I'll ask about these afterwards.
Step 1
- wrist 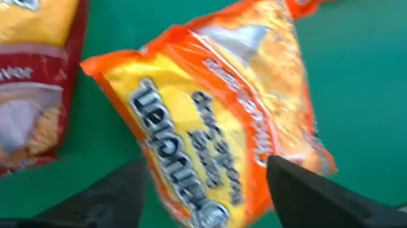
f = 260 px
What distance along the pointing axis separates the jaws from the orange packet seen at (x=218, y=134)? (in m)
0.025m
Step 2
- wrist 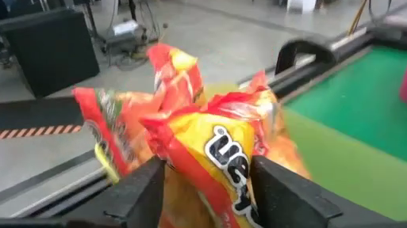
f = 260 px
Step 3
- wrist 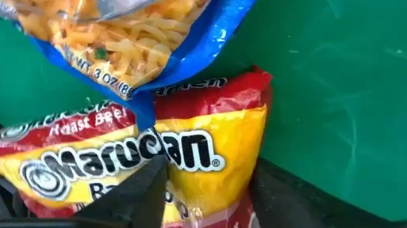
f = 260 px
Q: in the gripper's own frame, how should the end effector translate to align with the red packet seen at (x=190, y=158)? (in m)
0.008m left, then 0.012m up
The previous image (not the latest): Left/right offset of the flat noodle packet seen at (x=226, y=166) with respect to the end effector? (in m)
0.005m right
